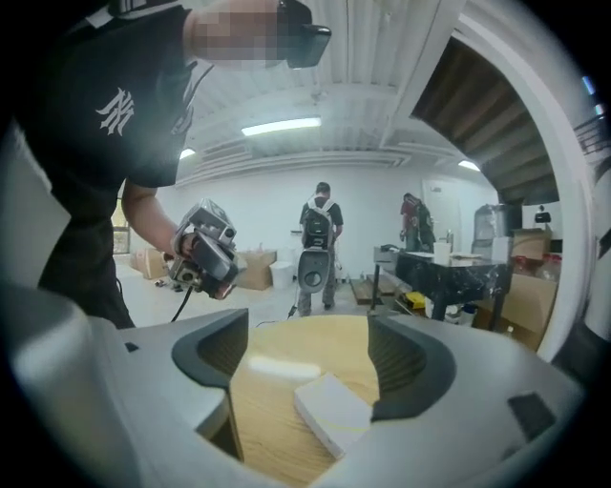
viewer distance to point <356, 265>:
2826mm
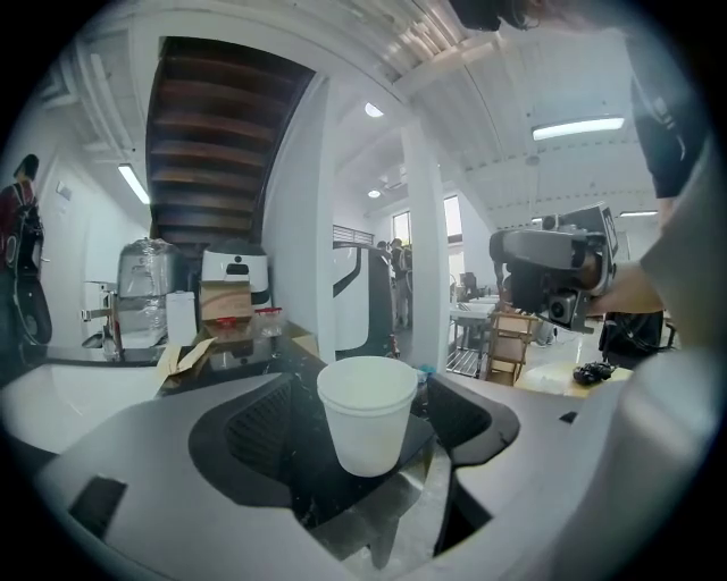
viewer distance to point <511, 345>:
1156mm
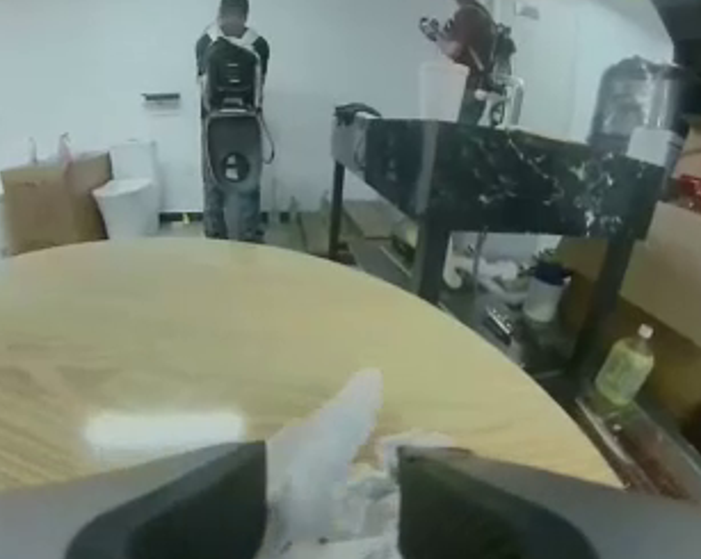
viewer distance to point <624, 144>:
1399mm
